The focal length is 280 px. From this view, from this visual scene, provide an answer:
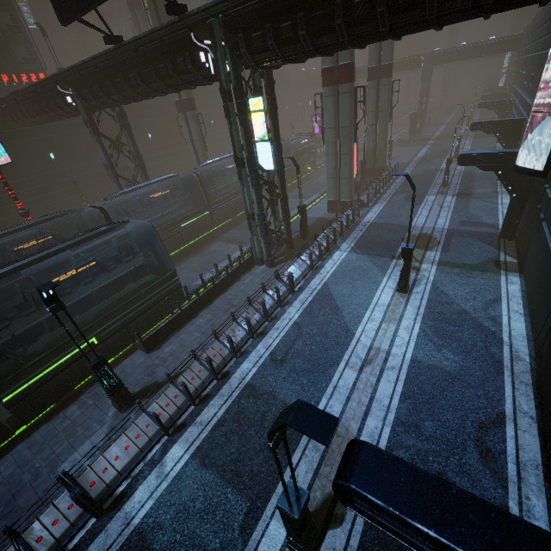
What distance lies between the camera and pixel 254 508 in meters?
7.20

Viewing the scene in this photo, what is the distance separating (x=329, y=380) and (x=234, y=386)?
3.55m

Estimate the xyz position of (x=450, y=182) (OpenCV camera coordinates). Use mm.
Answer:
(16743, -8927, 26328)

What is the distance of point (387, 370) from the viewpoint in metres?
10.1

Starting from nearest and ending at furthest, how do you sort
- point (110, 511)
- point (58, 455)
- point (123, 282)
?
1. point (110, 511)
2. point (58, 455)
3. point (123, 282)

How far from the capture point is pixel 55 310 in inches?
311

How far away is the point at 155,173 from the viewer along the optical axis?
38.1m

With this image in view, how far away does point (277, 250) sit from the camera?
63.7ft

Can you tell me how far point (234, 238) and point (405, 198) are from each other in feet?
51.2

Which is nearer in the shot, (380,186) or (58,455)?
(58,455)

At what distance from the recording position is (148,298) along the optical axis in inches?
524

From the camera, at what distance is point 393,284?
563 inches

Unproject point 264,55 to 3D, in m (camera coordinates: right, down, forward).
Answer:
(-0.43, -8.81, 11.03)

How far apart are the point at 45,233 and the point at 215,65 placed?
28.0m

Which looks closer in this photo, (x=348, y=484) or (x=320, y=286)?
(x=348, y=484)

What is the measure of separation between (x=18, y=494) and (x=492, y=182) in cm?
3484

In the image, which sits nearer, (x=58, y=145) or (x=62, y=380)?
(x=62, y=380)

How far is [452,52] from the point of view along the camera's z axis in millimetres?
46281

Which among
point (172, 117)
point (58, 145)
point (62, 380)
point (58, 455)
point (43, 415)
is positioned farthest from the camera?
point (172, 117)

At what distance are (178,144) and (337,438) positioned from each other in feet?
142

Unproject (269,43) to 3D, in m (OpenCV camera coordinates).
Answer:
(-0.21, -8.72, 10.35)

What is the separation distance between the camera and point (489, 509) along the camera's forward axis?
287 cm

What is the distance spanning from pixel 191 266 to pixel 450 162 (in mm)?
23903
